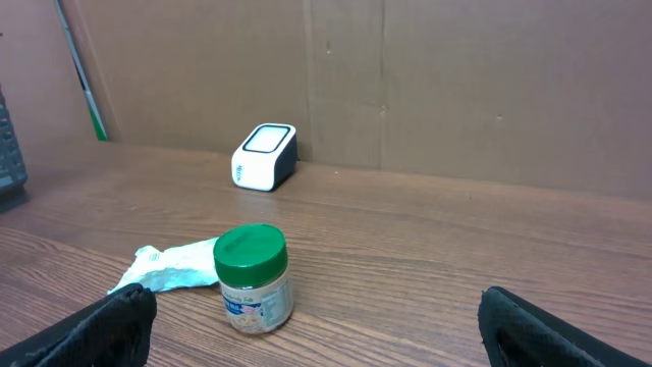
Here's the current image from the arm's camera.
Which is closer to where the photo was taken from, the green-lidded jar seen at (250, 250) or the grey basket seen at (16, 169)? Between the green-lidded jar seen at (250, 250) and the grey basket seen at (16, 169), the one more in the foreground is the green-lidded jar.
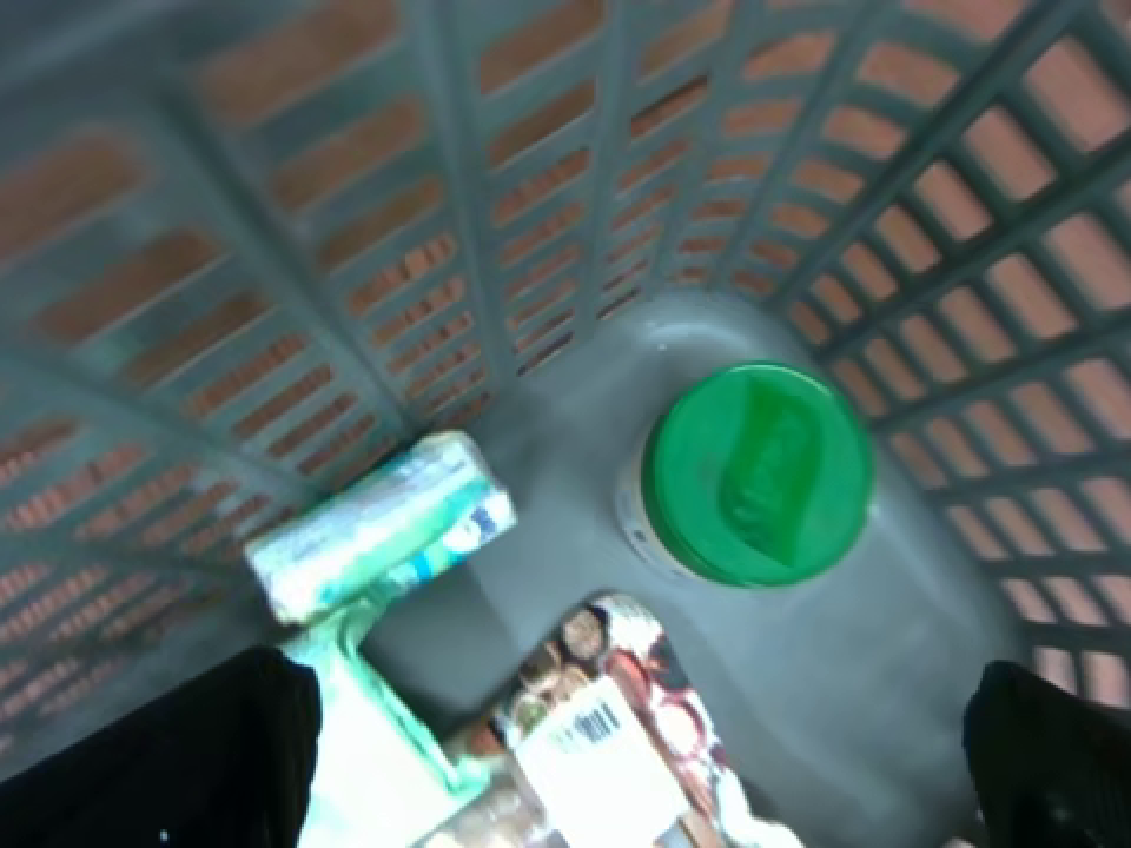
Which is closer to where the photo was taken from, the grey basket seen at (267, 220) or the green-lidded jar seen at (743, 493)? Between the grey basket seen at (267, 220) and the green-lidded jar seen at (743, 493), the one more in the foreground is the grey basket.
